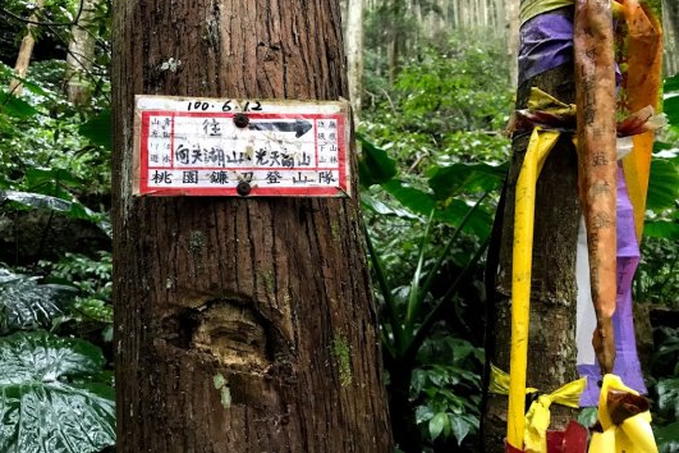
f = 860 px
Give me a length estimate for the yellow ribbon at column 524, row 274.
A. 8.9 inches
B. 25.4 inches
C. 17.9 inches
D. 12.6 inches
D
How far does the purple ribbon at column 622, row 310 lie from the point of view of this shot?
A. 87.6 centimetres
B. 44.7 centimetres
A
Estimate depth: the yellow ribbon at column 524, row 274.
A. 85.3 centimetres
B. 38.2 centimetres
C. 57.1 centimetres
A
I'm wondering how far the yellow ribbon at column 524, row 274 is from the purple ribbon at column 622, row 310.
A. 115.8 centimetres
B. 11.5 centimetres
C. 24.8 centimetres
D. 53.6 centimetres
B
